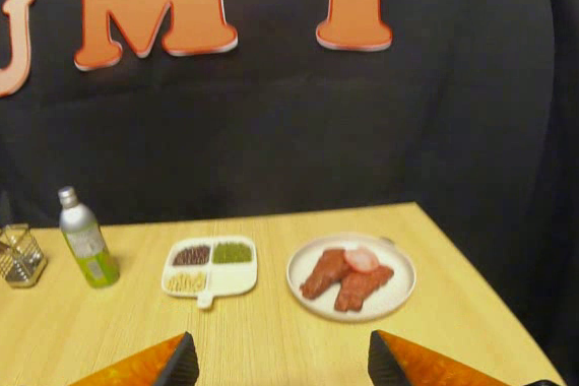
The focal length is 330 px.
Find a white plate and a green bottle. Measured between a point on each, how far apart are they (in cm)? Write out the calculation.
White plate: pixel (390, 296), depth: about 44.1 cm
Green bottle: pixel (78, 224), depth: about 43.1 cm
Offset in the image plane: about 47.3 cm
Depth offset = 44.1 - 43.1 = 1.0 cm
Distance = sqrt(offset in the image plane^2 + depth offset^2) = sqrt(47.3^2 + 1.0^2) = 47.3 cm
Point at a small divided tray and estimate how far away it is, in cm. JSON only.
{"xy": [228, 275], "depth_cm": 51.1}
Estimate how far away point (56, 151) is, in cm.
66.9
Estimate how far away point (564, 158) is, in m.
0.567
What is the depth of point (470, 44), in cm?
52.7
